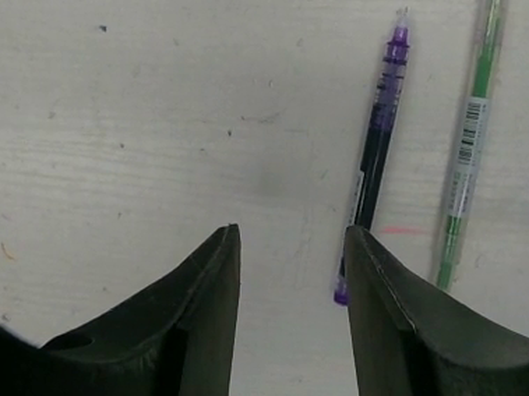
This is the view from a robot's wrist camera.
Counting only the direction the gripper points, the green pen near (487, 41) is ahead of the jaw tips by eight centimetres.
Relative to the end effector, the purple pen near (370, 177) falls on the right.
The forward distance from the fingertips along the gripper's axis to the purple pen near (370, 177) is five centimetres.
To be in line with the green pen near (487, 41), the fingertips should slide seven centimetres right.
